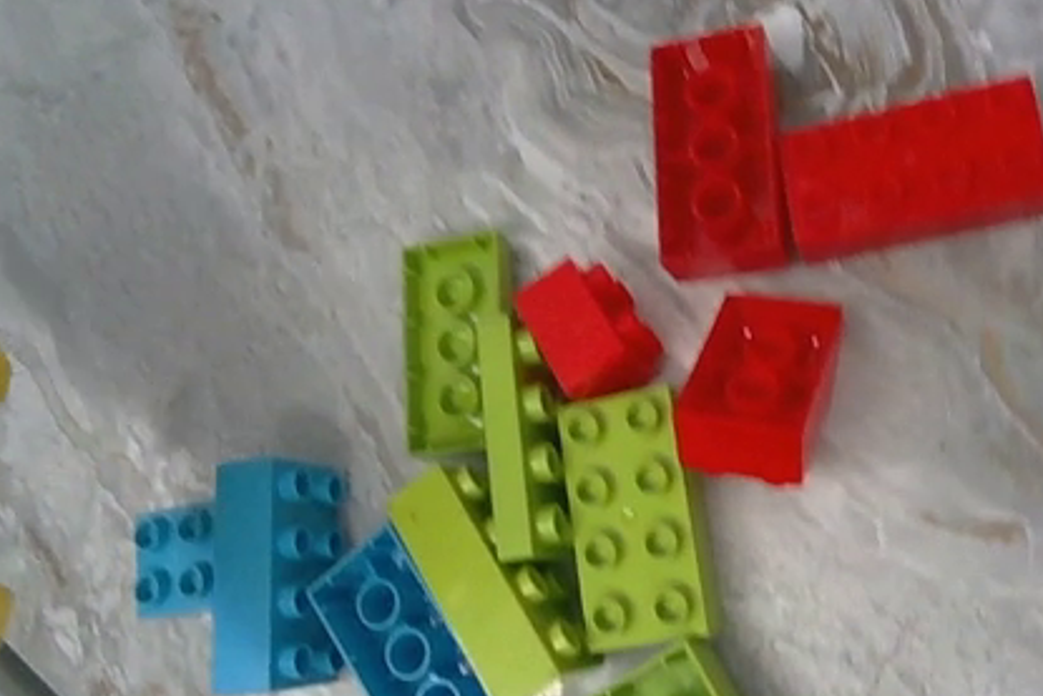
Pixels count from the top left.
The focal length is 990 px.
Question: Which way does the red lego at [755, 400] travel if it's shoved inward, toward the photo's middle, left or right?
Answer: left

Question: Sweeping a vertical line from the image's left edge toward its right, would it reach the blue brick at [375, 606] before the red lego at [755, 400]?
Answer: yes

